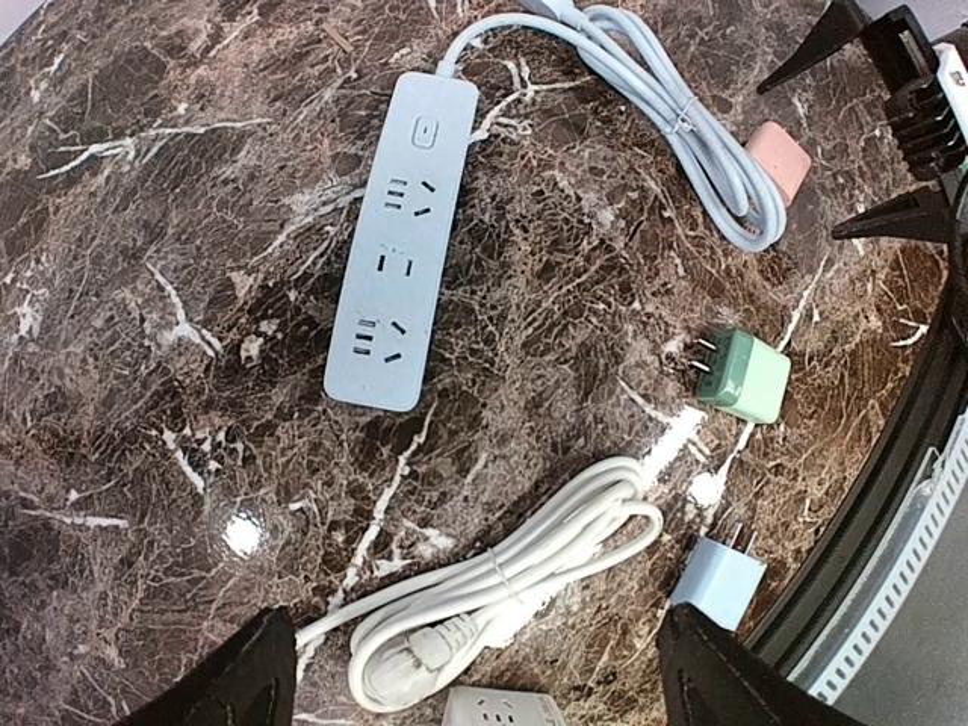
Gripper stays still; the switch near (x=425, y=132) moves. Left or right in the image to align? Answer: Right.
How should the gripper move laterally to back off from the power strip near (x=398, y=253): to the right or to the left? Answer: Right.
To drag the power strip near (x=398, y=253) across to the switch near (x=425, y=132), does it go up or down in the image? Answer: Up.
